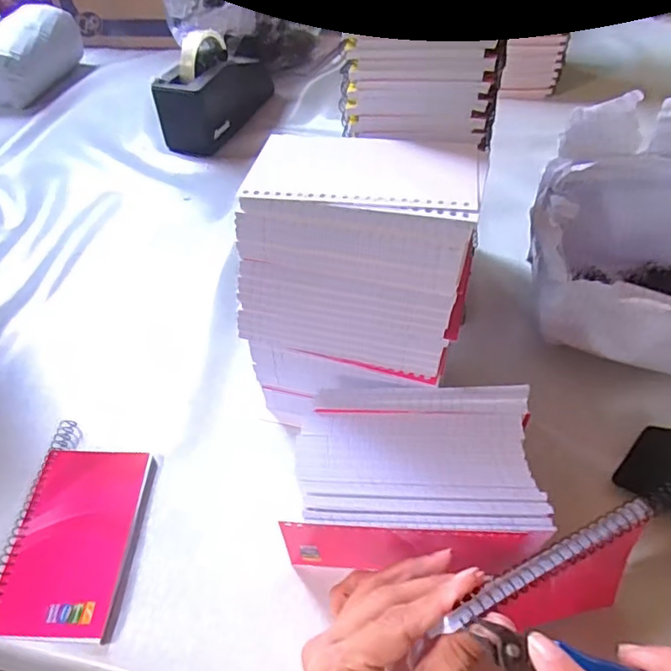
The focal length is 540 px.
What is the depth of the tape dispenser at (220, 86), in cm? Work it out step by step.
Opposite edges: (257, 57), (170, 150)
Actual size ≈ 17.5 cm
Size in the image = √((257 - 170)² + (150 - 57)²) = 127 px
Distance from the camera = focal length · actual size / size in the image = 540 · 17.5 / 127 = 74.4 cm
